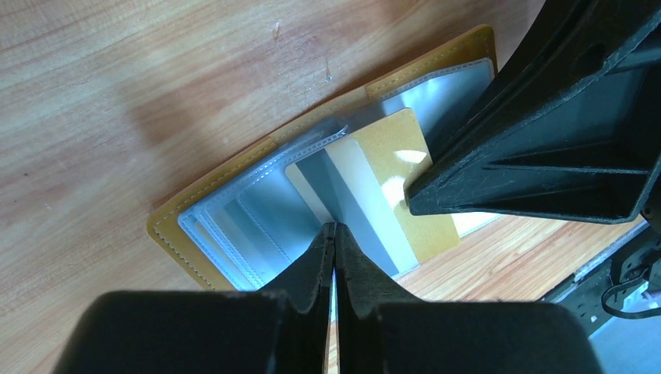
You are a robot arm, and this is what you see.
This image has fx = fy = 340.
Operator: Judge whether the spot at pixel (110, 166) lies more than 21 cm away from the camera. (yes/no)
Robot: No
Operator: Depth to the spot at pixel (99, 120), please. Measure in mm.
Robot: 109 mm
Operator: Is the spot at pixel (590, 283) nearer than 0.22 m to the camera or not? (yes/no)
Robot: No
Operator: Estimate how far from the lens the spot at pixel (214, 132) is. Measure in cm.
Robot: 12.5 cm
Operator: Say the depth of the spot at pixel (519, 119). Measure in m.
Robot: 0.108 m
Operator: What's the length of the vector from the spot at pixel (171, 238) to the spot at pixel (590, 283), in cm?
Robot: 36.1 cm
